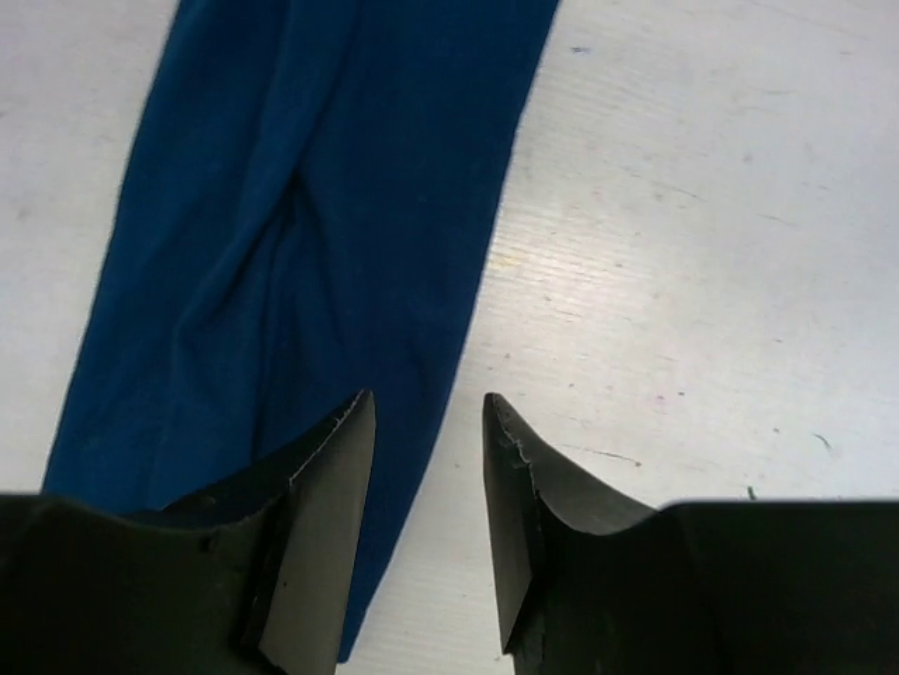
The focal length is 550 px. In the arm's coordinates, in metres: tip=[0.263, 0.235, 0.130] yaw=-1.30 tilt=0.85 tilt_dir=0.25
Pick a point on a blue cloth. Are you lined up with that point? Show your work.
Blue cloth: at (311, 197)
Spot straight below the gripper: (431, 372)
Offset right in the picture ~ -0.056 m
Offset up in the picture ~ 0.080 m
Picture right, in the arm's axes = (cos(yaw), sin(yaw)) = (cos(-1.30), sin(-1.30)) = (0.267, -0.964)
Picture up, in the arm's axes = (-sin(yaw), cos(yaw)) = (0.964, 0.267)
Move = offset right * picture right + offset up * picture up = -0.056 * (0.267, -0.964) + 0.080 * (0.964, 0.267) = (0.062, 0.075) m
Target = tip + move = (0.263, 0.235) + (0.062, 0.075) = (0.325, 0.310) m
Length of the move = sqrt(0.062**2 + 0.075**2) = 0.097 m
Lined up (within 0.02 m)? 0.097 >= 0.02, so no
